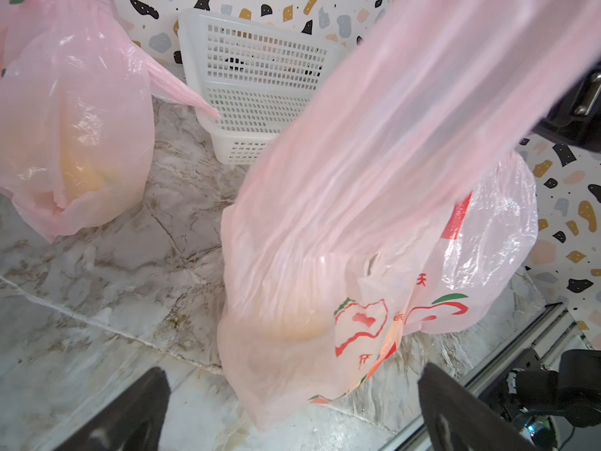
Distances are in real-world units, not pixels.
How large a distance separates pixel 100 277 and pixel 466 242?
0.408 m

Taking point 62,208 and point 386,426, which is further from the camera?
point 386,426

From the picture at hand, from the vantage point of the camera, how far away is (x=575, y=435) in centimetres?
46.9

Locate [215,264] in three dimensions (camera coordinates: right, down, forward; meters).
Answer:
(-0.125, 0.054, 0.362)

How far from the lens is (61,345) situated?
0.261 m

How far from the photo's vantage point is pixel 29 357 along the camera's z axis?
0.248 m

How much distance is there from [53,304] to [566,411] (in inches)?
27.82

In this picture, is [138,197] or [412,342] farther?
[412,342]

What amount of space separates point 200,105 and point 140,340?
0.273 m

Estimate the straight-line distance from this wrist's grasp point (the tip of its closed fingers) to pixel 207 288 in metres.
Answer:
0.281

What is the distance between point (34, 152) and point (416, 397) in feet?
1.810

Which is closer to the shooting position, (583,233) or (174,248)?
(174,248)

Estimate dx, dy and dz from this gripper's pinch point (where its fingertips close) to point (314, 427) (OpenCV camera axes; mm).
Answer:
(20, 191, 226)

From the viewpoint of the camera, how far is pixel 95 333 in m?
0.277

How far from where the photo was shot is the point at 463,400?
0.071 m

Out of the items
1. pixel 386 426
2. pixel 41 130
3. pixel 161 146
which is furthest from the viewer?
pixel 161 146

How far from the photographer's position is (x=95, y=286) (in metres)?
0.296

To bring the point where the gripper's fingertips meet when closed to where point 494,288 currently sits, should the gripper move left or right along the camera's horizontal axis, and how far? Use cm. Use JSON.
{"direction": "right", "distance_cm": 19.5}

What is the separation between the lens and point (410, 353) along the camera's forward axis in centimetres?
42.2

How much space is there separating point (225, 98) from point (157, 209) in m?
0.262

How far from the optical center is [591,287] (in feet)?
1.955

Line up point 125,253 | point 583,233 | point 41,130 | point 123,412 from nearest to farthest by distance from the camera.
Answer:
point 123,412 → point 41,130 → point 125,253 → point 583,233

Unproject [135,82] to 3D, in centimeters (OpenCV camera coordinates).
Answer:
(-16.8, -13.4, 25.5)

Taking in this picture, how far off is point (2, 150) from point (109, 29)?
0.449ft

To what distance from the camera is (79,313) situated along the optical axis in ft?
0.915

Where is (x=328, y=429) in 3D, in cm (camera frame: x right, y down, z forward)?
(3.6, 25.2, 32.4)

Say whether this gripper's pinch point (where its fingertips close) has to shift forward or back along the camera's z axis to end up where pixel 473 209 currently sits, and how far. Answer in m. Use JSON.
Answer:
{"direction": "forward", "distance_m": 0.143}
